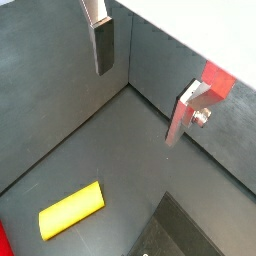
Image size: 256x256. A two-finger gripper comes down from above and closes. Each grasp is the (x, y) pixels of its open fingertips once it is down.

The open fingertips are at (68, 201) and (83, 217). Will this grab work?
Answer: No

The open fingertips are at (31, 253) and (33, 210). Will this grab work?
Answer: No

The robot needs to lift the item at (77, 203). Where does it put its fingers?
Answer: [[70, 191], [78, 232]]

